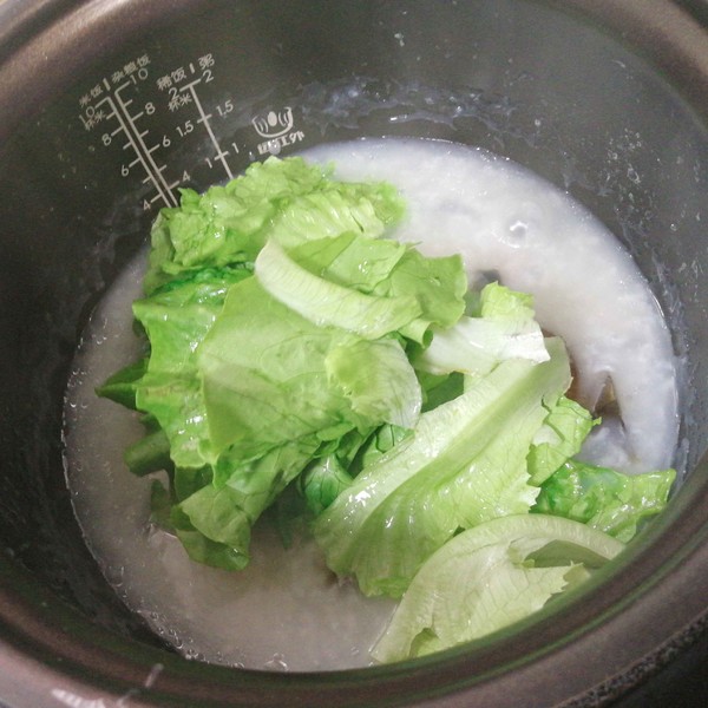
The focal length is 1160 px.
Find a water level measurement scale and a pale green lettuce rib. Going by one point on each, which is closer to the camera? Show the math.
Water level measurement scale: pixel (157, 123), depth ~ 45.7 cm
Pale green lettuce rib: pixel (444, 476), depth ~ 40.4 cm
Comparison: 40.4 < 45.7
Closer to the camera: pale green lettuce rib
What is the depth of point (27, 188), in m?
0.42
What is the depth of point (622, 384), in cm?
45.2
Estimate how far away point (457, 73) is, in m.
0.47
